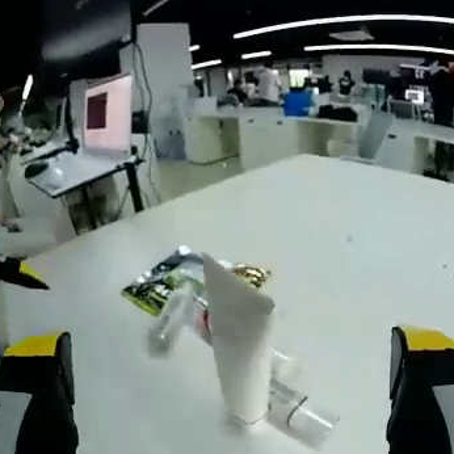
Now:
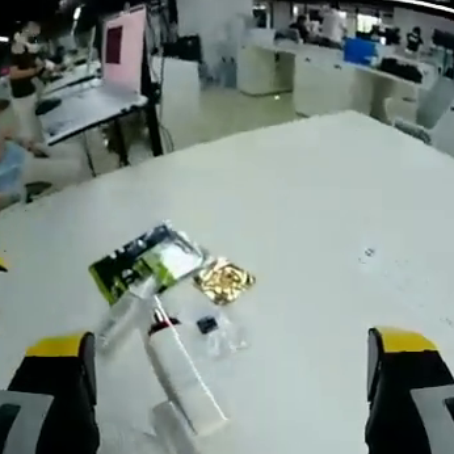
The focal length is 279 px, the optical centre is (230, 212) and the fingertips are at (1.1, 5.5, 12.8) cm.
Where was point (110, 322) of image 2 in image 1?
[165, 316]
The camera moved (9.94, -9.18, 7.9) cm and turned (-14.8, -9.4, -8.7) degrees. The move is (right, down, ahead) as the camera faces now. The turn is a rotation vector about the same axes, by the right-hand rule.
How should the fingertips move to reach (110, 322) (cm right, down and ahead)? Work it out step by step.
Same point in image 1: (165, 316)
Lens distortion: too large to triangulate
Depth by eye ~ 28.0 cm
Right of the camera ~ -13.7 cm
Down from the camera ~ 12.6 cm
From the fingertips = (right, down, depth) - fingertips = (-13.7, 12.6, 28.0) - (1.1, 5.5, 12.8) = (-14.8, 7.1, 15.2) cm
Between the fingers? no
